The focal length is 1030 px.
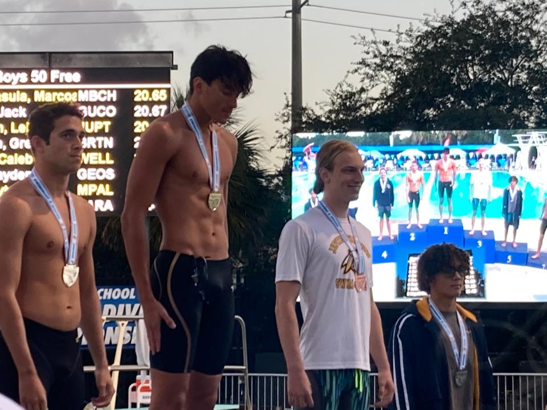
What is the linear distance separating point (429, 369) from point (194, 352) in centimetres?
122

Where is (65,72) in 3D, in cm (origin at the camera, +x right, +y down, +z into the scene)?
(-268, -171, 1330)

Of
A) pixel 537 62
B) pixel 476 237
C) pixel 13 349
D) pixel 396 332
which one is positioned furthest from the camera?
pixel 537 62

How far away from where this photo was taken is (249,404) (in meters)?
6.94

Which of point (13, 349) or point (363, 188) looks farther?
point (363, 188)

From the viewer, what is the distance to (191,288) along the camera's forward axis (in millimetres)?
3861

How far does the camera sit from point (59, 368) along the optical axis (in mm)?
4023

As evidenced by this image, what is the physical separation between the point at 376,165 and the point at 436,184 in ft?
3.56

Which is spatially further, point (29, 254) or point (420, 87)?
point (420, 87)

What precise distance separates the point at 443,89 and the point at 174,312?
2058cm

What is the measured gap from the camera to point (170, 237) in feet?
12.9

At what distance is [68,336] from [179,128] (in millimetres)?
927

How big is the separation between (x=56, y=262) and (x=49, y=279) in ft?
0.25

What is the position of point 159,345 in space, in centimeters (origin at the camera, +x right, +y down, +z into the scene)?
(-42, 52, 384)

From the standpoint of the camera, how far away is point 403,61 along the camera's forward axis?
78.5ft

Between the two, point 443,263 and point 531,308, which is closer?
point 443,263

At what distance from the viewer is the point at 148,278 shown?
3875 mm

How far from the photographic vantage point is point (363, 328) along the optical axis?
438 cm

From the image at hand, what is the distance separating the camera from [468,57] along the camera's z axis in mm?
23797

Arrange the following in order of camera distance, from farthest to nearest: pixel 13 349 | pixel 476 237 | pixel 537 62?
pixel 537 62 → pixel 476 237 → pixel 13 349

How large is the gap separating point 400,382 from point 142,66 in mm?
9010

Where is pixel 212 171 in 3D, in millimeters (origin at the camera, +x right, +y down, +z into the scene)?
(-235, -129, 3998)

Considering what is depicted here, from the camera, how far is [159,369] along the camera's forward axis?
12.7 feet
